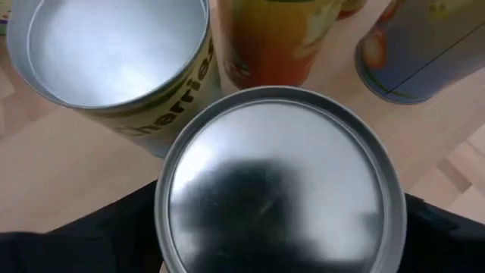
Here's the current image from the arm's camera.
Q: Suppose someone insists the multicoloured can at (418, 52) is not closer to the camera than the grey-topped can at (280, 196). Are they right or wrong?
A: Right.
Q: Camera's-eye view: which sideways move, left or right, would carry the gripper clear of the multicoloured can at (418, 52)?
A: Left.
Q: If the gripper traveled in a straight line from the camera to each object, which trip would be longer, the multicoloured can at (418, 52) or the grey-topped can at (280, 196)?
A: The multicoloured can.
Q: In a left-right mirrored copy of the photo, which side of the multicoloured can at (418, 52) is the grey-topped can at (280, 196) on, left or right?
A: Right.
